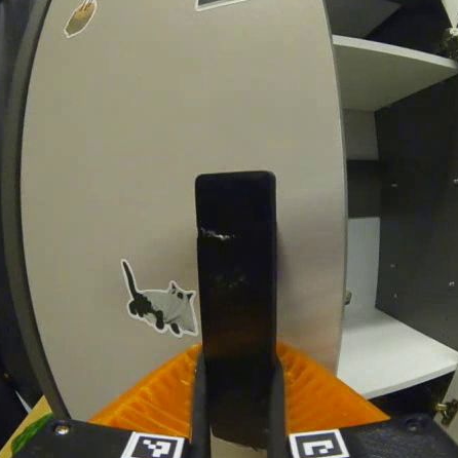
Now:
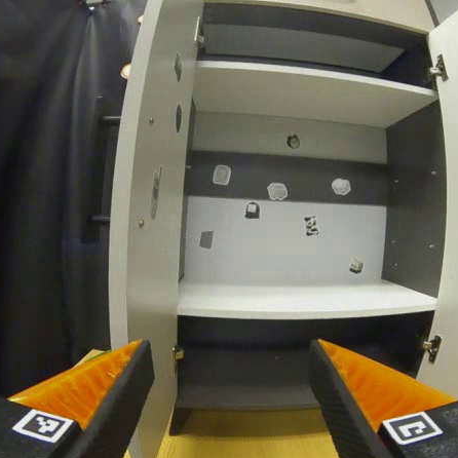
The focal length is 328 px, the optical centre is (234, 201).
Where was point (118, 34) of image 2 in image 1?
[26, 20]
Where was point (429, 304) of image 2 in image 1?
[449, 365]
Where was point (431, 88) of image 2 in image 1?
[452, 58]
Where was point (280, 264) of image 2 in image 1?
hidden
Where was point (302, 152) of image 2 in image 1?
hidden
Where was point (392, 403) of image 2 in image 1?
on the gripper
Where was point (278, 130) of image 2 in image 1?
hidden
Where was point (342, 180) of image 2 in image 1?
hidden
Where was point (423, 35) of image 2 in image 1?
out of view
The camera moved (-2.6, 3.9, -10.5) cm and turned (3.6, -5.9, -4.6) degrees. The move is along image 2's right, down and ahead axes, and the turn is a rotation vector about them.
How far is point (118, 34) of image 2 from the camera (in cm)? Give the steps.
In image 1: (26, 20)
Lens distortion: too large to triangulate
Estimated depth ≈ 43.0 cm
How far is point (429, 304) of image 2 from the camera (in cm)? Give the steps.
In image 1: (449, 365)
Lens distortion: too large to triangulate
Estimated depth ≈ 22.9 cm
